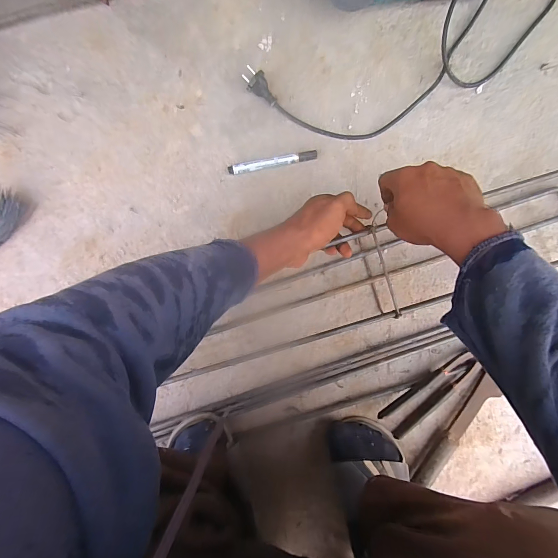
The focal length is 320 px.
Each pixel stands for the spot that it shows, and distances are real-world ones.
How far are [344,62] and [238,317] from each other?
0.448 m

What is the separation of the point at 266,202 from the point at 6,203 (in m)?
0.401

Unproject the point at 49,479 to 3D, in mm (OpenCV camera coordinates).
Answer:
(-105, 92, 147)

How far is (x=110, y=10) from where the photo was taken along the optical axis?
516 millimetres

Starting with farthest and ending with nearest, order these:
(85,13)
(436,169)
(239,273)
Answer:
(85,13) → (436,169) → (239,273)

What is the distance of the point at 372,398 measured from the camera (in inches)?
21.42

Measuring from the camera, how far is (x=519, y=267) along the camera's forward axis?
11.37 inches

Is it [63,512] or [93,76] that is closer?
[63,512]

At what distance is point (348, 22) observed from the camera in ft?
1.697

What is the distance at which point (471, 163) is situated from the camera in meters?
0.534

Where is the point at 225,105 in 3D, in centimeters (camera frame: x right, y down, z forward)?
(-8.7, -28.3, 52.4)

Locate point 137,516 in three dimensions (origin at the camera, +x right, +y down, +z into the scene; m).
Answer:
(-0.075, 0.126, 0.170)

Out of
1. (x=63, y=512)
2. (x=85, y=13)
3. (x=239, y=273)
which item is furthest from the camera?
(x=85, y=13)

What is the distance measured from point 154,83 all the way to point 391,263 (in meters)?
0.487

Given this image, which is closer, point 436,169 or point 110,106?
point 436,169

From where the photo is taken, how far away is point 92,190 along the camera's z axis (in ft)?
1.735

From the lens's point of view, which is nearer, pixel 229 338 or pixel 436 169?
pixel 436 169

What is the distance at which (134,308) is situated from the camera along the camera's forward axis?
0.760 ft

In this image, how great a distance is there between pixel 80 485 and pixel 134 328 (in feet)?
0.318

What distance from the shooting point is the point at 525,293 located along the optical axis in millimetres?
280

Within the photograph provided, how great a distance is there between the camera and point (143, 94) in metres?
0.524

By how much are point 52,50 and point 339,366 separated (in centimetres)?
69.7

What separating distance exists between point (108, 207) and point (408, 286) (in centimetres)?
51.2
